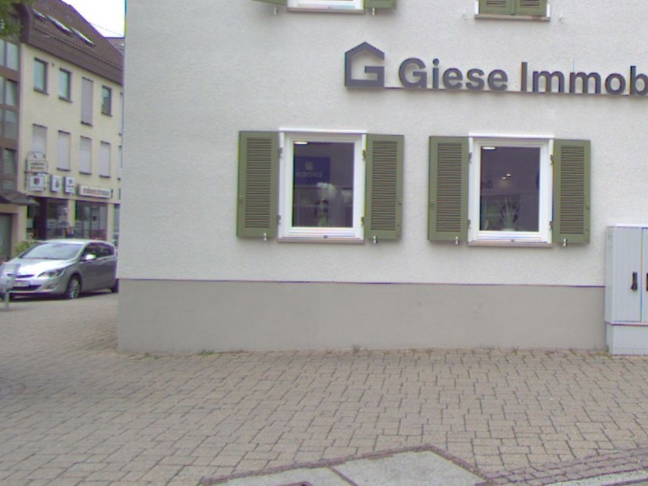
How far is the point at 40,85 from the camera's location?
39.1m

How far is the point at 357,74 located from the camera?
30.5 ft

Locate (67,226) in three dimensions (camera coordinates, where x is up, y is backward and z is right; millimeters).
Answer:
(768, -38230, -11063)

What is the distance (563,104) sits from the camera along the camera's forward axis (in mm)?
9074

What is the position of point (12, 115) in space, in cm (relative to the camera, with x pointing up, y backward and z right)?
(531, -3742, -1307)

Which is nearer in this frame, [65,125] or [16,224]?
[16,224]

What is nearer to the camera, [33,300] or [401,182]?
[401,182]

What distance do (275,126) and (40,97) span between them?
3223cm

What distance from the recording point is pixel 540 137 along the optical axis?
9.17 meters

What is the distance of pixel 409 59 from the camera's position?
9270mm

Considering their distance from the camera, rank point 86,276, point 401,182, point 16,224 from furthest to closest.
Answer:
point 16,224
point 86,276
point 401,182

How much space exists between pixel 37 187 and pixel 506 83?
33.2m

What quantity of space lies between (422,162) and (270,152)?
5.69ft

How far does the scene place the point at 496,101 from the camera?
917 cm

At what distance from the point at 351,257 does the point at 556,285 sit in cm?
242

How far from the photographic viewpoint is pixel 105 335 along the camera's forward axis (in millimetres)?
10845

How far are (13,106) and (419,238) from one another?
31704 millimetres

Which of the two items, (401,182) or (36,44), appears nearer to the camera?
(401,182)

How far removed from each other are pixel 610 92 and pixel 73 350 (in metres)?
6.73

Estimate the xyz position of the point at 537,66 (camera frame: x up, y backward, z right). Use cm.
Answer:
(197, -905, 248)

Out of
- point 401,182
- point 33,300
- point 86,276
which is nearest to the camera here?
point 401,182

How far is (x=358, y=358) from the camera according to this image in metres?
8.72

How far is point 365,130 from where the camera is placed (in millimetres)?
9286
